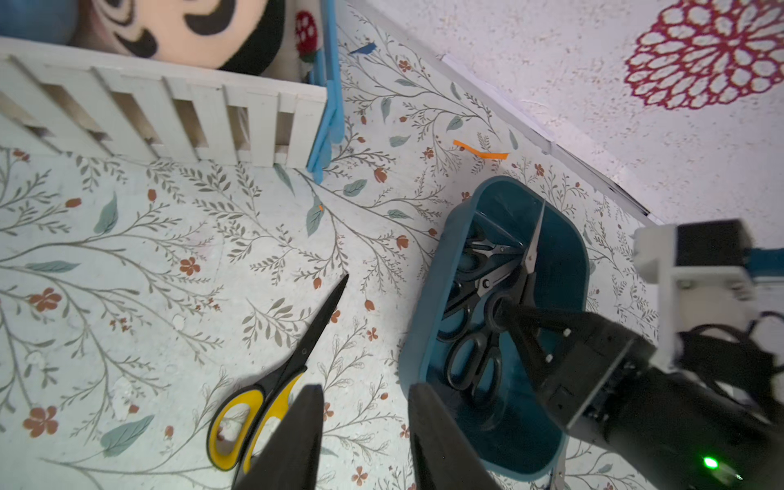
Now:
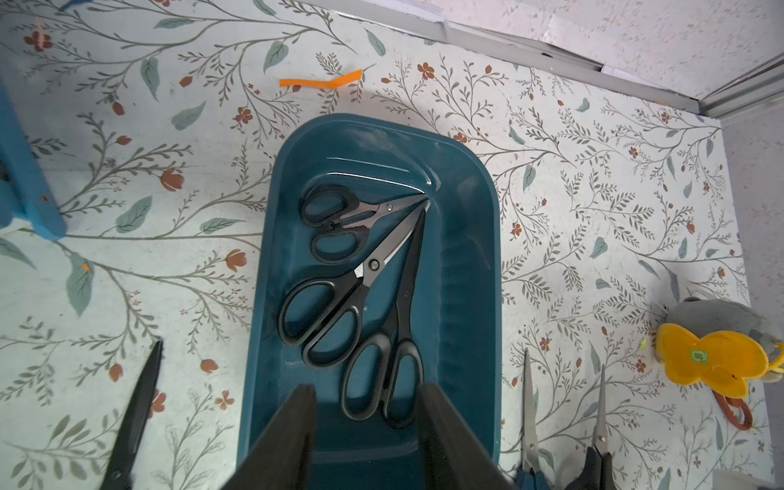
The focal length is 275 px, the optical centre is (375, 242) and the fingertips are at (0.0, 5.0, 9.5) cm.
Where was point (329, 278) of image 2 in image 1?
[459, 280]
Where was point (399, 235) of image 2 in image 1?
[504, 271]
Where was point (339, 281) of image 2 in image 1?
[464, 285]
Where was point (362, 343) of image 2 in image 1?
[467, 335]
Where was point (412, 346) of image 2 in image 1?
[497, 353]
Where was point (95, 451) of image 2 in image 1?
[291, 330]
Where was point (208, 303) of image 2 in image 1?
[379, 263]
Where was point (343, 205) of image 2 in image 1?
[474, 235]
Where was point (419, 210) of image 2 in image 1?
[519, 259]
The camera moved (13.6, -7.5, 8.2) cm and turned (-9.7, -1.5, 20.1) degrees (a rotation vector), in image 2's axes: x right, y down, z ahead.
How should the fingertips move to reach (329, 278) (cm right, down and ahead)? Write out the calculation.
In image 1: (459, 280)
Lens distortion: small
Without the rotation = (459, 280) rotated by (9.7, 1.5, -20.1) degrees = (467, 202)
Shift in x = 467 - 329 = 138 px
Pixels from centre = 467 - 375 = 92 px
Depth = (focal length * move right - pixels from centre * move ahead) / shift = (275 * 13.6 - 92 * 8.2) / 138 = (3740 - 754.4) / 138 = 2985.6 / 138 = 21.6 cm
Right of the camera: about -3.6 cm
Down from the camera: about 2.6 cm
From the fingertips = (right, down, depth) - fingertips = (-3.6, 2.6, 21.6) - (0.0, 5.0, 9.5) = (-3.6, -2.4, 12.1) cm
Would closing now pinch that exact spot? no
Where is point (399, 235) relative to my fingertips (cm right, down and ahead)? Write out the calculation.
In image 1: (504, 271)
Lens distortion: small
Without the rotation = (504, 271) rotated by (9.7, 1.5, -20.1) degrees = (508, 177)
Shift in x = 508 - 399 = 109 px
Pixels from centre = 508 - 375 = 133 px
Depth = (focal length * move right - pixels from centre * move ahead) / shift = (275 * 13.6 - 133 * 8.2) / 109 = (3740 - 1090.6) / 109 = 2649.4 / 109 = 24.3 cm
Right of the camera = (x - centre x) * depth / focal length = (399 - 375) * 24.3 / 275 = 2.1 cm
Down from the camera = (y - centre y) * depth / focal length = (235 - 242) * 24.3 / 275 = -0.6 cm
From the fingertips = (right, down, depth) - fingertips = (2.1, -0.6, 24.3) - (0.0, 5.0, 9.5) = (2.1, -5.6, 14.8) cm
Would closing now pinch that exact spot? no
